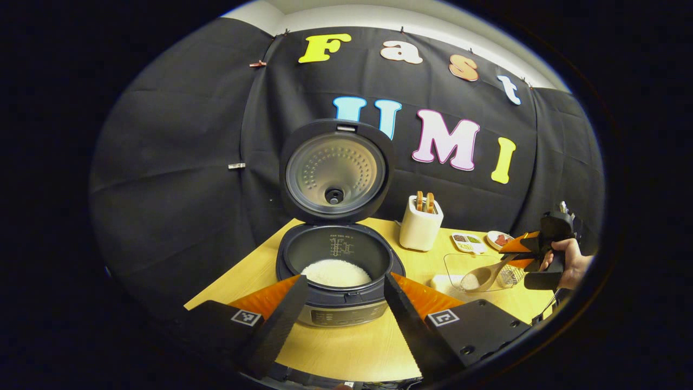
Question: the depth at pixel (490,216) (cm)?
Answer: 82.1

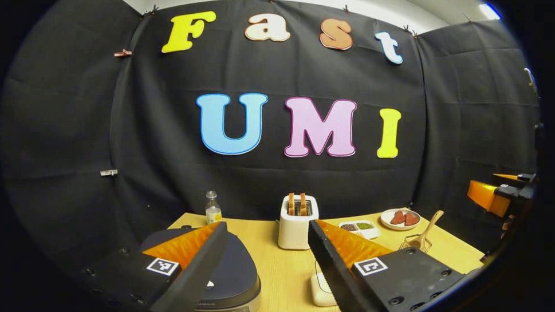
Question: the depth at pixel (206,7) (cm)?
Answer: 68.7

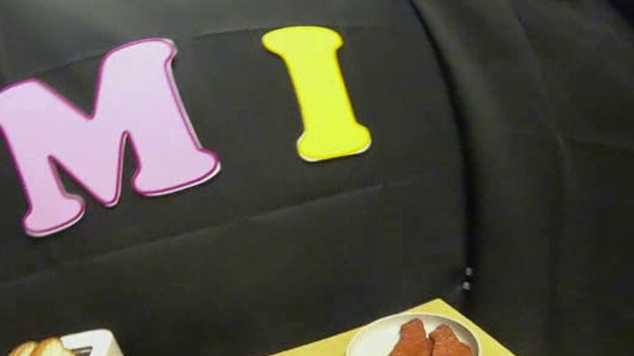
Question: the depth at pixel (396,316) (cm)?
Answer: 62.3

